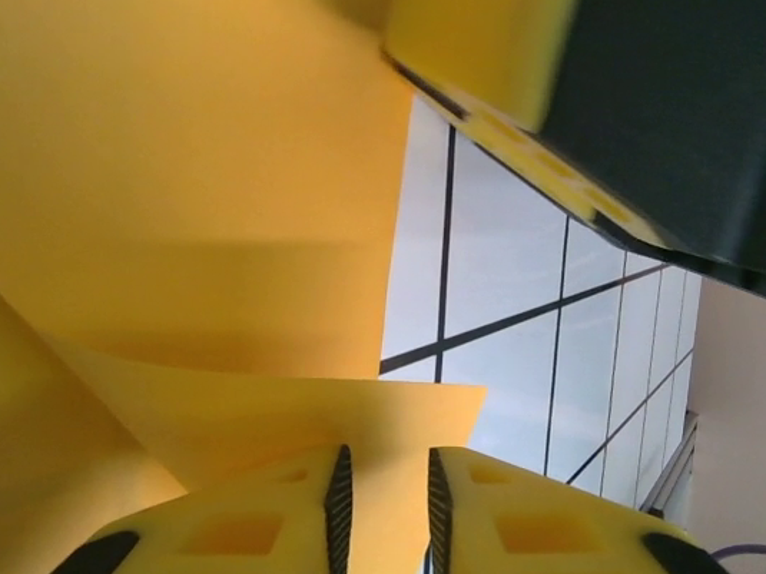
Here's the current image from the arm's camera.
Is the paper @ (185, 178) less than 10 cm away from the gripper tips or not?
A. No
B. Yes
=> B
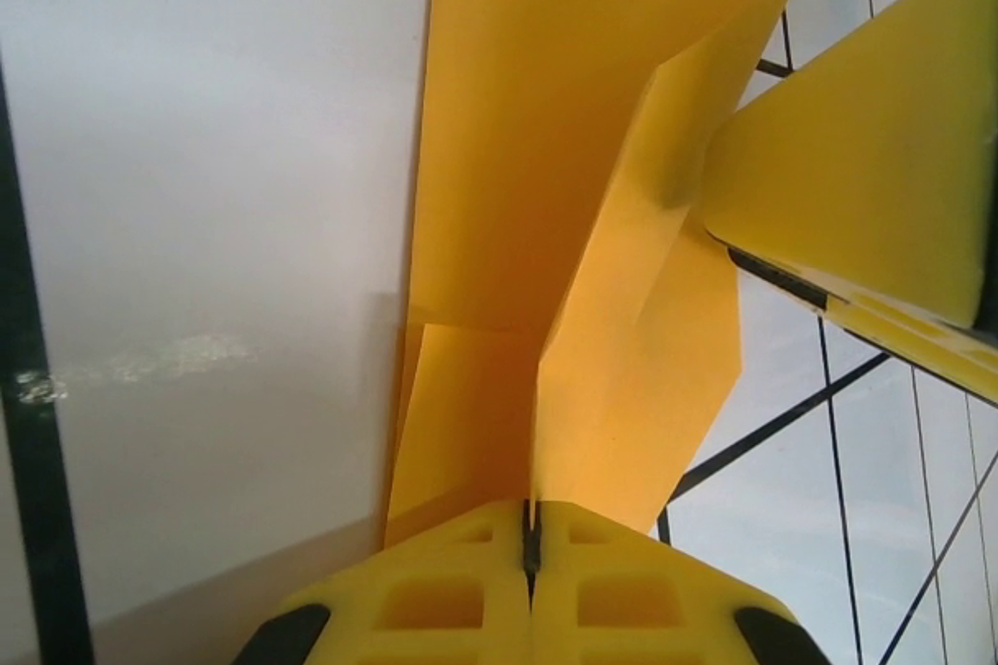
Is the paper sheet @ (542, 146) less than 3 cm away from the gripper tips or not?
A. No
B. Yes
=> A
